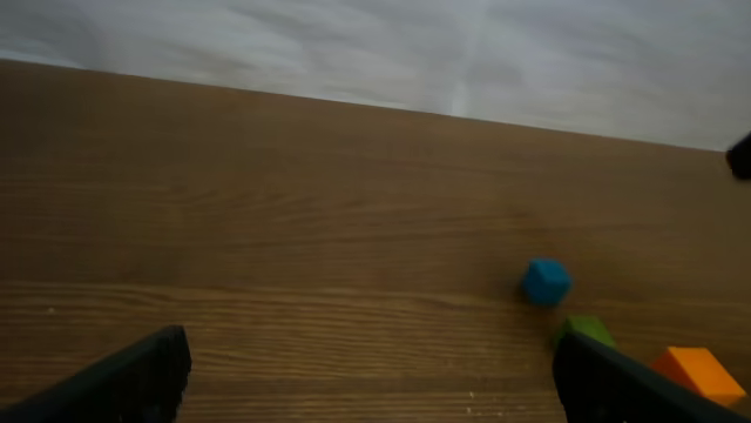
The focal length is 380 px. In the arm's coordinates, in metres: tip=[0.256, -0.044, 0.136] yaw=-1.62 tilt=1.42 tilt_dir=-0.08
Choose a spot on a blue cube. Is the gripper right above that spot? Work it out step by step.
Blue cube: at (546, 282)
Spot straight below the gripper: below the image
Error right in the image ≈ 0.160 m
Error up in the image ≈ 0.172 m
Image right, in the arm's axes = (cos(yaw), sin(yaw)) = (cos(-1.62), sin(-1.62)) = (-0.049, -0.999)
Image up, in the arm's axes = (-sin(yaw), cos(yaw)) = (0.999, -0.049)
Move = error right * image right + error up * image up = 0.160 * (-0.049, -0.999) + 0.172 * (0.999, -0.049) = (0.164, -0.168) m
Goal = tip + move = (0.256, -0.044) + (0.164, -0.168) = (0.420, -0.212) m
Distance to move = sqrt(0.164^2 + (-0.168)^2) = 0.235 m
Lined up (within 0.02 m)? 0.235 >= 0.02, so no
